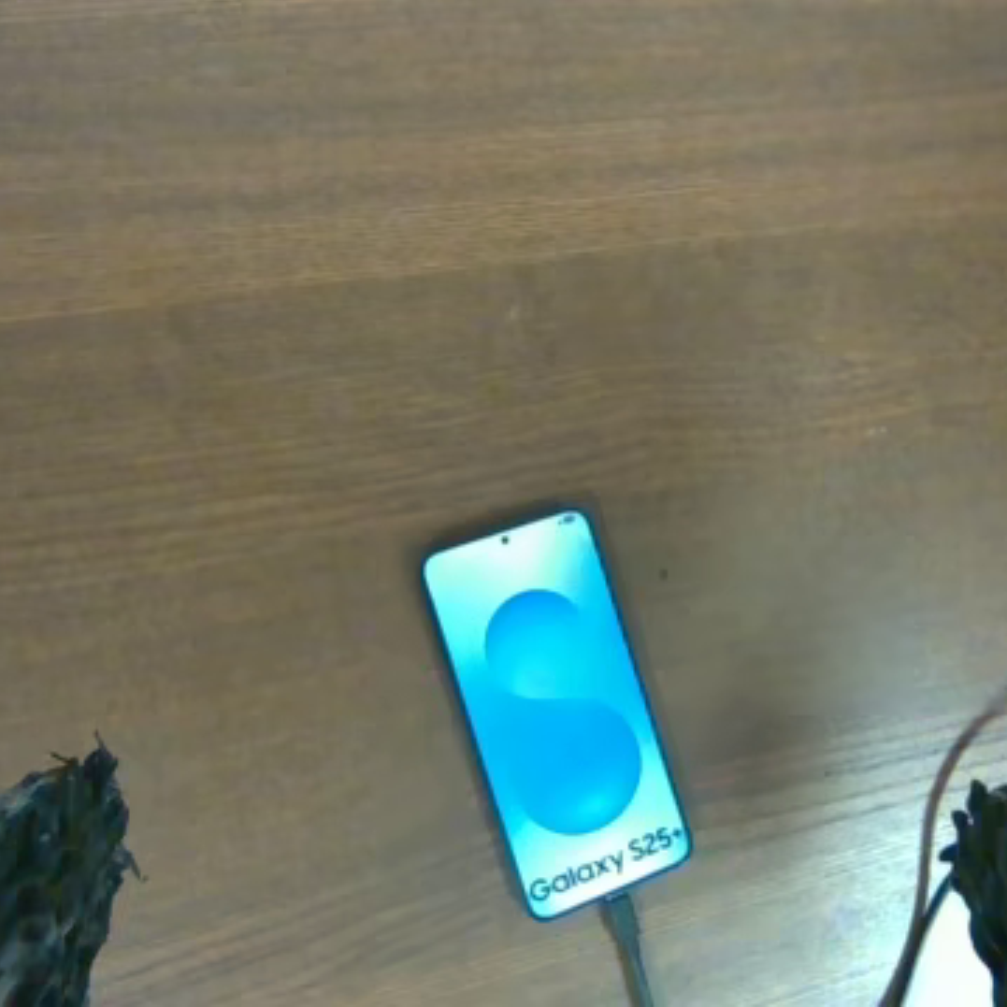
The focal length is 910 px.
Width across the phone, please. Answer in centimeters. Roughly is fine. Tell me briefly.
Answer: Side to side, the width of the phone is about 7 centimeters.
What's the span of the phone along its longest direction? Answer in centimeters. Roughly is fine. Tell me briefly.
Answer: The maximum extent of the phone is roughly 16 centimeters.
Range to the phone? Answer in centimeters. Roughly is fine. Tell me briefly.
Answer: Seen from the camera, the phone lies at a depth of 37 centimeters.
